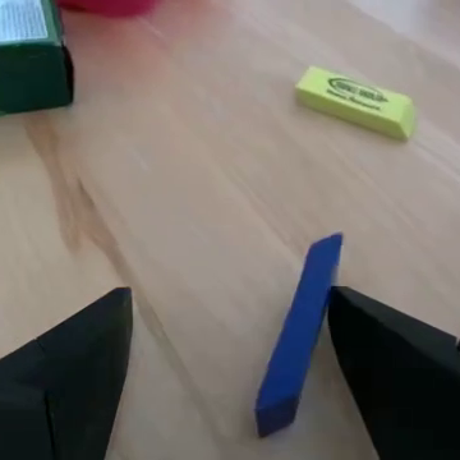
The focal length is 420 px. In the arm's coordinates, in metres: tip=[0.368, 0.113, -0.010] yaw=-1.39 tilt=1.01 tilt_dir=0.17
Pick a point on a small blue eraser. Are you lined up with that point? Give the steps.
Small blue eraser: pixel (283, 383)
Where the gripper would land if it went straight down: (226, 310)
Error right in the image ≈ 0.010 m
Error up in the image ≈ -0.024 m
Image right, in the arm's axes = (cos(yaw), sin(yaw)) = (cos(-1.39), sin(-1.39)) = (0.180, -0.984)
Image up, in the arm's axes = (-sin(yaw), cos(yaw)) = (0.984, 0.180)
Move = error right × image right + error up × image up = 0.010 × (0.180, -0.984) + (-0.024) × (0.984, 0.180) = (-0.022, -0.014) m
New position = tip + move = (0.368, 0.113) + (-0.022, -0.014) = (0.346, 0.099) m
Distance to move = √((-0.022)² + (-0.014)²) = 0.026 m
Lined up (within 0.02 m)? 0.026 ≥ 0.02, so no
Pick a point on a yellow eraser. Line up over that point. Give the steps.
Yellow eraser: pixel (380, 109)
Where the gripper would land if it went straight down: (226, 310)
Error right in the image ≈ 0.066 m
Error up in the image ≈ 0.087 m
Image right, in the arm's axes = (cos(yaw), sin(yaw)) = (cos(-1.39), sin(-1.39)) = (0.180, -0.984)
Image up, in the arm's axes = (-sin(yaw), cos(yaw)) = (0.984, 0.180)
Move = error right × image right + error up × image up = 0.066 × (0.180, -0.984) + 0.087 × (0.984, 0.180) = (0.097, -0.049) m
New position = tip + move = (0.368, 0.113) + (0.097, -0.049) = (0.465, 0.064) m
Distance to move = √(0.097² + (-0.049)²) = 0.109 m
Lined up before the move (within 0.02 m)? 0.109 ≥ 0.02, so no
